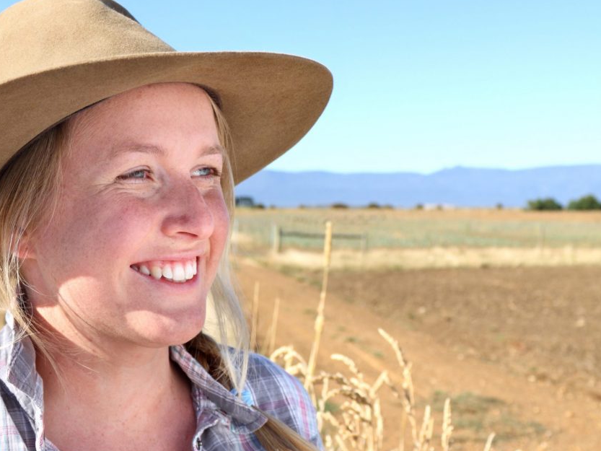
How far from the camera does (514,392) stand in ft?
26.2

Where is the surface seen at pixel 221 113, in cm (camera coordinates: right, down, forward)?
(-18, -25, 171)

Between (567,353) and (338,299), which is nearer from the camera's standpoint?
(567,353)

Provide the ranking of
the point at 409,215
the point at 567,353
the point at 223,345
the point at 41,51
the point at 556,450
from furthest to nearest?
1. the point at 409,215
2. the point at 567,353
3. the point at 556,450
4. the point at 223,345
5. the point at 41,51

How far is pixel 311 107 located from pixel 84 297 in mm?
825

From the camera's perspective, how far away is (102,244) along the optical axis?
1.30 m

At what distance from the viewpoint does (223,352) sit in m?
1.65

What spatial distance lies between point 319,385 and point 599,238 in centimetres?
3467

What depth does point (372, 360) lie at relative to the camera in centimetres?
837

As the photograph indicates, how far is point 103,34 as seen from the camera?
1.34 meters

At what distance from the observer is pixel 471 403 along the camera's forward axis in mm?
7316

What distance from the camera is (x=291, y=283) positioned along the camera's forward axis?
15.1 meters

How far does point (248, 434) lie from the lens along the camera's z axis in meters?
1.51

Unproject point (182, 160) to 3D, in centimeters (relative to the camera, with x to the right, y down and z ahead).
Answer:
(-22, -12, 139)

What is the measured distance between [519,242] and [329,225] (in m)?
33.3

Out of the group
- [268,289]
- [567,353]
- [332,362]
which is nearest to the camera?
[332,362]

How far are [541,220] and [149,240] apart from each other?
204 ft

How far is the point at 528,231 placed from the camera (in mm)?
42803

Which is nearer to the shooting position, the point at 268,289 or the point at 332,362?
the point at 332,362

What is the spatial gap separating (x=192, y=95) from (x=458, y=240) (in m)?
32.8

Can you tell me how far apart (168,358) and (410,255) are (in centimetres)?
2556

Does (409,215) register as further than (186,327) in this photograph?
Yes

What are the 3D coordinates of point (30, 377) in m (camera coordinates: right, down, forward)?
(-0.49, 0.27, 1.32)
